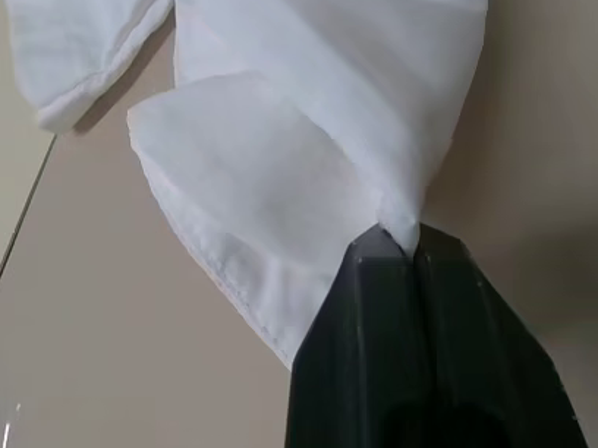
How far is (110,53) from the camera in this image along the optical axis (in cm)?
22.4

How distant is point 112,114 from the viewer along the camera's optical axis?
9.56 inches

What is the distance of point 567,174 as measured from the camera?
102mm

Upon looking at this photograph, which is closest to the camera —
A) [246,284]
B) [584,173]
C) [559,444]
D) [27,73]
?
[559,444]

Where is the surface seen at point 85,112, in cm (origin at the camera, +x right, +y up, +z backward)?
(-8.9, 4.7, -24.8)

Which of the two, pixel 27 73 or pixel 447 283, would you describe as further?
pixel 27 73

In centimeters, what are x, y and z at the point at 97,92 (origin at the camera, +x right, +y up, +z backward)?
(-7.9, 5.2, -23.4)

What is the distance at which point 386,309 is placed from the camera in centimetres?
6.9

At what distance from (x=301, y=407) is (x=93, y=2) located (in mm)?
218

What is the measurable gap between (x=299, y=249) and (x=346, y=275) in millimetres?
38

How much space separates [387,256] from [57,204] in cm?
22.6

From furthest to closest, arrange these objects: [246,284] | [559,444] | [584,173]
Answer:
[246,284] → [584,173] → [559,444]

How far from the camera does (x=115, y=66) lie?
0.735ft

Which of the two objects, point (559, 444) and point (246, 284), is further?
point (246, 284)

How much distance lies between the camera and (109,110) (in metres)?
0.25

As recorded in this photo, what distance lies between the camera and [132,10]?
0.21 metres

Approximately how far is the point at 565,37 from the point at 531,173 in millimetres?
27

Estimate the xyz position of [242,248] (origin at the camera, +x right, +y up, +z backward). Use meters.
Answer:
(-0.012, -0.005, -0.122)

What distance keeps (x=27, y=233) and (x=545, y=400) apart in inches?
10.90

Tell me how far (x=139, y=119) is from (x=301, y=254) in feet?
0.17

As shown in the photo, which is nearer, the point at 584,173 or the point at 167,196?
the point at 584,173

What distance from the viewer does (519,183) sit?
107 mm

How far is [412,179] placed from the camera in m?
0.09
